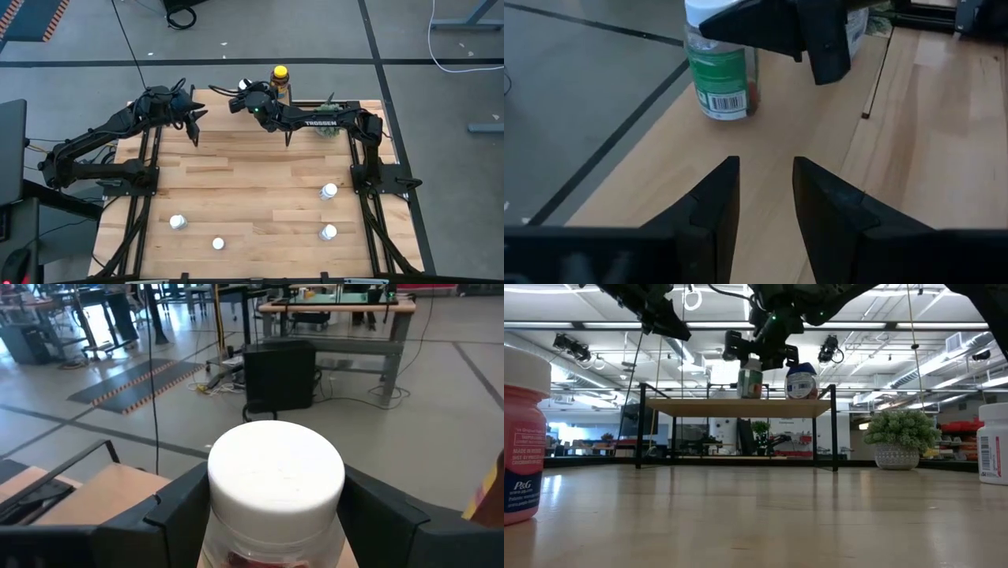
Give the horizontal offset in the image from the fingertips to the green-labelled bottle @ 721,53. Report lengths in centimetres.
Left 2.8cm.
